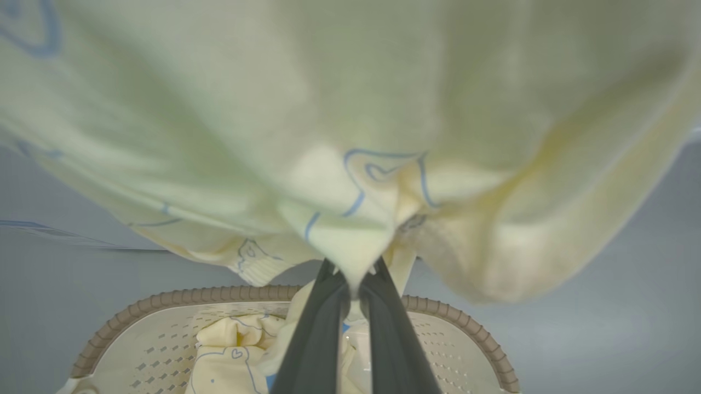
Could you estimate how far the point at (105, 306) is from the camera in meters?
approx. 0.285 meters
